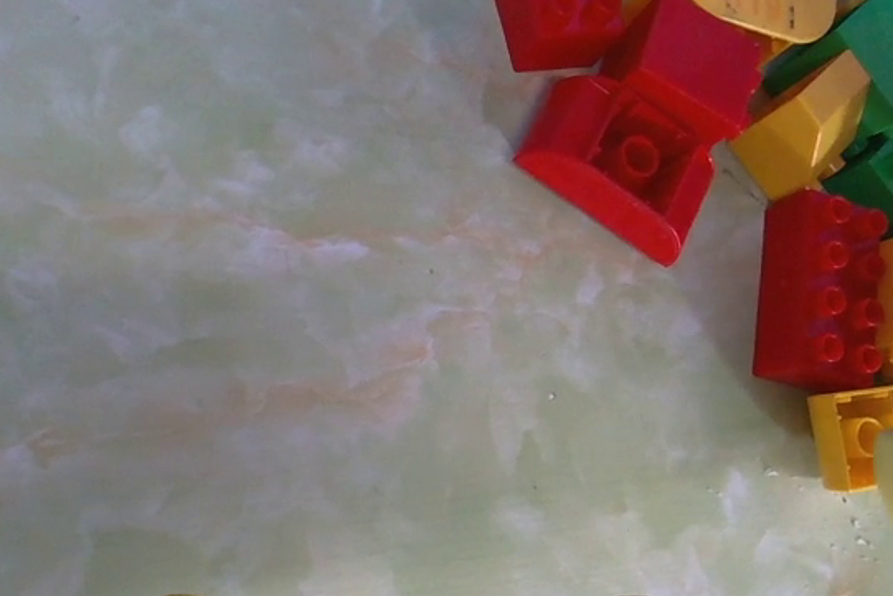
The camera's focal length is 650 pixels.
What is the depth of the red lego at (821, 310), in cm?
21.8
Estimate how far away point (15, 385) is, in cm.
16.5
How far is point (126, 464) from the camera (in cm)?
16.9
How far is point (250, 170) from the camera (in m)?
0.188
